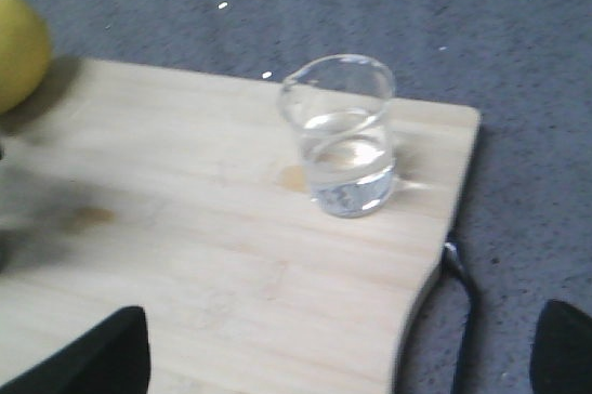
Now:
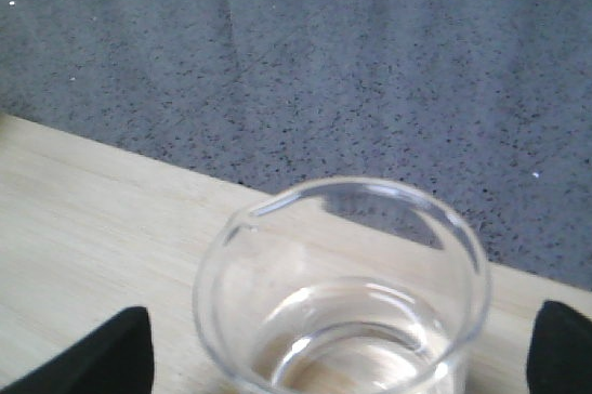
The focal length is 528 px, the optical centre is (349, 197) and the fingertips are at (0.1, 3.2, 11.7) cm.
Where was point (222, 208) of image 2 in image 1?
[253, 95]
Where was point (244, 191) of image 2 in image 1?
[264, 83]
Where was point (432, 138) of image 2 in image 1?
[376, 33]
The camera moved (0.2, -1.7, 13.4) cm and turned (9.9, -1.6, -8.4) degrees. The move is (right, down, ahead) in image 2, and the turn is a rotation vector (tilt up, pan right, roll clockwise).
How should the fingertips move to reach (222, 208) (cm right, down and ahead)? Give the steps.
Match in image 1: (253, 95)
Lens distortion: small
With the camera's turn undone = (253, 95) rotated by (-9.9, 1.6, 8.4) degrees = (279, 176)
Disparity in x = 279 - 222 = 57 px
Pixels from centre = 279 - 349 = -70 px
Depth = (focal length * move right - pixels from centre * move ahead) / disparity = (528 * 0.2 - (-70) * 13.4) / 57 = (105.6 - (-938)) / 57 = 1043.6 / 57 = 18.3 cm
Right of the camera = (x - centre x) * depth / focal length = (222 - 349) * 18.3 / 528 = -4.4 cm
Down from the camera = (y - centre y) * depth / focal length = (208 - 197) * 18.3 / 528 = 0.4 cm
From the fingertips = (right, down, depth) - fingertips = (-4.4, 0.4, 18.3) - (0.1, 3.2, 11.7) = (-4.5, -2.8, 6.6) cm
Between the fingers? no
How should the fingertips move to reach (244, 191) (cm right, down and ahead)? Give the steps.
Match in image 1: (264, 83)
Lens distortion: small
With the camera's turn undone = (264, 83) rotated by (-9.9, 1.6, 8.4) degrees = (291, 166)
Disparity in x = 291 - 244 = 47 px
Pixels from centre = 291 - 349 = -58 px
Depth = (focal length * move right - pixels from centre * move ahead) / disparity = (528 * 0.2 - (-58) * 13.4) / 47 = (105.6 - (-777.2)) / 47 = 882.8 / 47 = 18.8 cm
Right of the camera = (x - centre x) * depth / focal length = (244 - 349) * 18.8 / 528 = -3.7 cm
Down from the camera = (y - centre y) * depth / focal length = (191 - 197) * 18.8 / 528 = -0.2 cm
From the fingertips = (right, down, depth) - fingertips = (-3.7, -0.2, 18.8) - (0.1, 3.2, 11.7) = (-3.8, -3.4, 7.1) cm
Between the fingers? no
